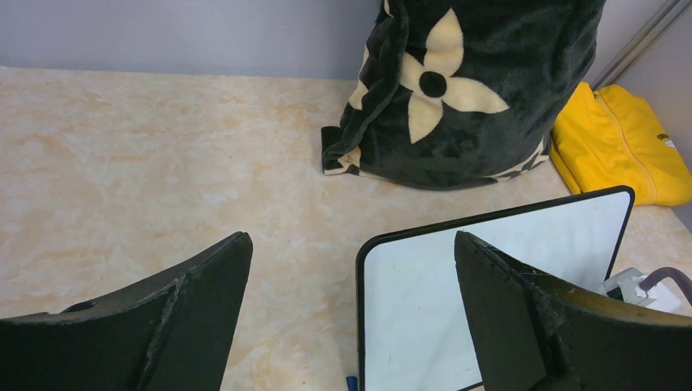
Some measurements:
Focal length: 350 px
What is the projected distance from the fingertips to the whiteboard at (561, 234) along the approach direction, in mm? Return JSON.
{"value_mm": 103}

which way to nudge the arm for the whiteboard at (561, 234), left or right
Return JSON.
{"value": "right"}

